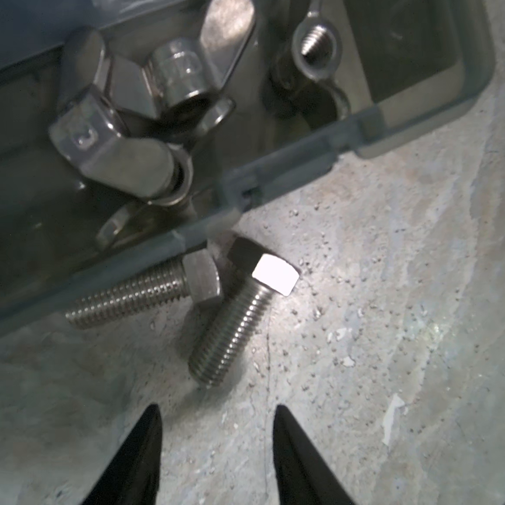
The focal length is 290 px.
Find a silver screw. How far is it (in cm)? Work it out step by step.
Location: (270, 278)
Endpoints: (197, 381), (271, 252)
Size in pixels = √((271 − 197)² + (381 − 252)²) = 149 px
True size ≈ 4.8 cm
Distance = focal length × true size / size in pixels = 290 × 4.8 / 149 = 9.3 cm
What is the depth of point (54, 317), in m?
0.10
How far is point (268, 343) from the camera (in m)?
0.12
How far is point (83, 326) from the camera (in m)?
0.09
